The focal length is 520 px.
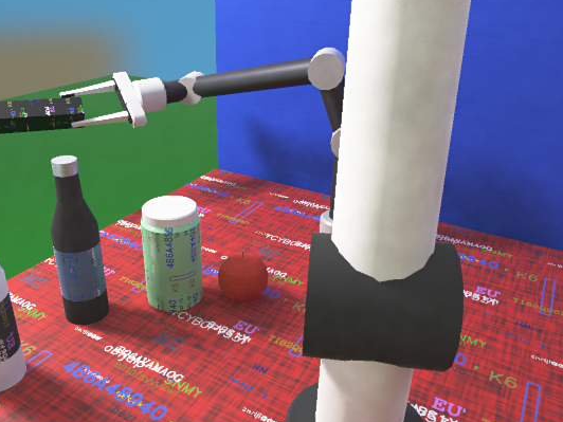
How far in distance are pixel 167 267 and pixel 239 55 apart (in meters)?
0.605

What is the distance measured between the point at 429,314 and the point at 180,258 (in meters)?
0.383

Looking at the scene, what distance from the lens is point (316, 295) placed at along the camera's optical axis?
0.410m

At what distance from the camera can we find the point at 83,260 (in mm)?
660

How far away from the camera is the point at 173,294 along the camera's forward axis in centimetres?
71.5

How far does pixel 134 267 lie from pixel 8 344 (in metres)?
0.279

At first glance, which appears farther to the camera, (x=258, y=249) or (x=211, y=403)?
(x=258, y=249)

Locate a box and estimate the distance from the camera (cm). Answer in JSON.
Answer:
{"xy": [32, 114], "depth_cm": 89.7}

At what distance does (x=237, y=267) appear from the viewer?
0.734 m

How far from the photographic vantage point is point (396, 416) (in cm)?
47.7

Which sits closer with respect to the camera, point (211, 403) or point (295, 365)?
point (211, 403)

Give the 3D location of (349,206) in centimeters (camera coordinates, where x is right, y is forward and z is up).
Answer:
(5.3, 41.1, 0.3)

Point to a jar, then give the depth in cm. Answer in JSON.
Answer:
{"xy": [171, 253], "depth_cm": 68.7}

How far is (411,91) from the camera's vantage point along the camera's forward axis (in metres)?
0.370

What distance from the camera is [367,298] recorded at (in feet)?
1.338

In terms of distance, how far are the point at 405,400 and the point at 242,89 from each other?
2.129 ft

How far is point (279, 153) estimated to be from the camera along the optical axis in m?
1.176

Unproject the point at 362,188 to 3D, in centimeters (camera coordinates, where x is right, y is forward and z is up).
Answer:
(6.1, 39.8, 1.7)
